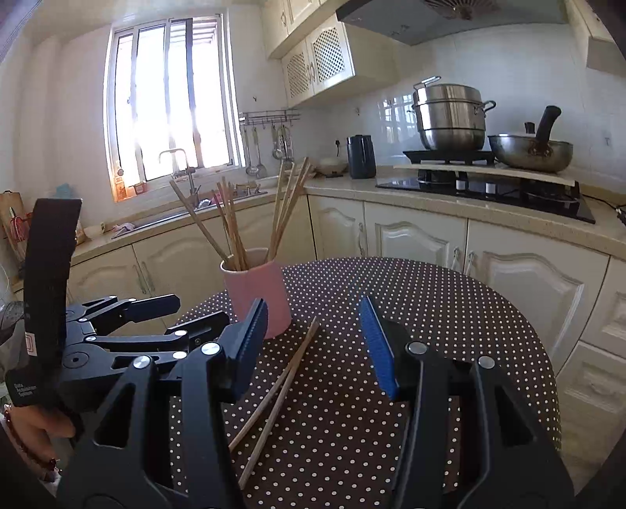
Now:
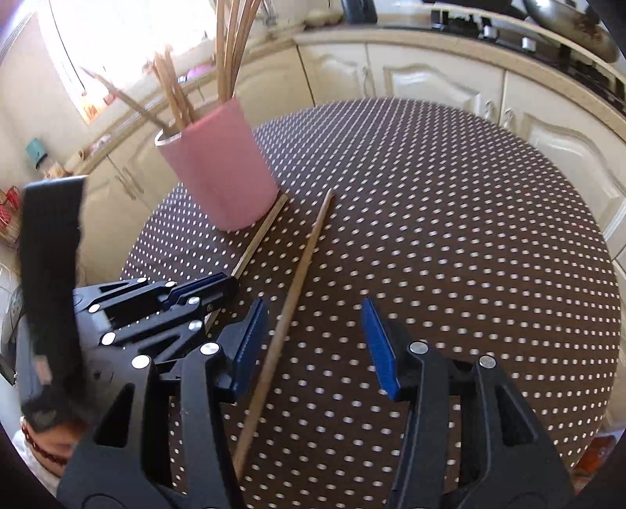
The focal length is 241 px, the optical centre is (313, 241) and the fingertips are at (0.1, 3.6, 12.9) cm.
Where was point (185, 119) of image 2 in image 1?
[240, 259]
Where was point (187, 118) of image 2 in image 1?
[241, 258]
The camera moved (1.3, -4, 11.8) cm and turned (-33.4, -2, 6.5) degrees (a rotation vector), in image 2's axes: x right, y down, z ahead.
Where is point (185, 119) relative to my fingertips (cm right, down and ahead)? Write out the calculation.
Match in image 1: (240, 259)
Lens distortion: too large to triangulate
Depth ≈ 16.6 cm
Right of the camera ≈ -11.0 cm
Down from the camera ≈ -10.5 cm
Offset = (right, down, depth) - fingertips = (-11.0, -10.5, 16.6) - (0.1, 3.6, 12.9) = (-11.1, -14.1, 3.7) cm
Would closing now pinch that exact spot? no
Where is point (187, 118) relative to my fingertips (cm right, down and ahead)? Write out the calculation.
Match in image 1: (241, 258)
Lens distortion: too large to triangulate
Depth ≈ 16.7 cm
Right of the camera ≈ -10.9 cm
Down from the camera ≈ -10.6 cm
Offset = (right, down, depth) - fingertips = (-10.9, -10.6, 16.7) - (0.1, 3.6, 12.9) = (-11.0, -14.2, 3.8) cm
Would closing now pinch that exact spot? no
